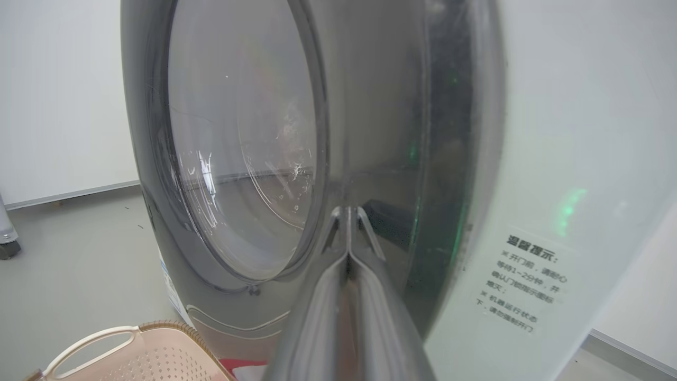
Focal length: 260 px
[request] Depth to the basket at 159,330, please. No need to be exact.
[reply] 36 centimetres
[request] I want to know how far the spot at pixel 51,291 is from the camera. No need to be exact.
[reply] 56 centimetres
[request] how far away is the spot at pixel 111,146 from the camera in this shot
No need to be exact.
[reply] 84 centimetres
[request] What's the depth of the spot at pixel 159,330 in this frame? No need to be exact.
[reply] 36 centimetres
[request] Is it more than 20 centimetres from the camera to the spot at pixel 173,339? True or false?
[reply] true
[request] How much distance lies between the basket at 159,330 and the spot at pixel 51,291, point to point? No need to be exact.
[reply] 45 centimetres
